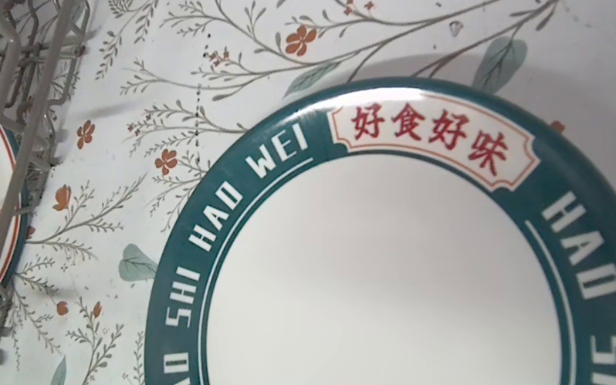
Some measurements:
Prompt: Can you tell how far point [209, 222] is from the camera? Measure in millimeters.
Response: 231 millimeters

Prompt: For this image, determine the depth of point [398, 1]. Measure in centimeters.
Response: 24.1 centimeters

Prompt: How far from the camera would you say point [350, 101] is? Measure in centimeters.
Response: 21.5 centimeters

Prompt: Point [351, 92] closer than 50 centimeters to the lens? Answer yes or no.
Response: yes

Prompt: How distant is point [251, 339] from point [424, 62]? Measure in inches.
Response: 5.1 inches

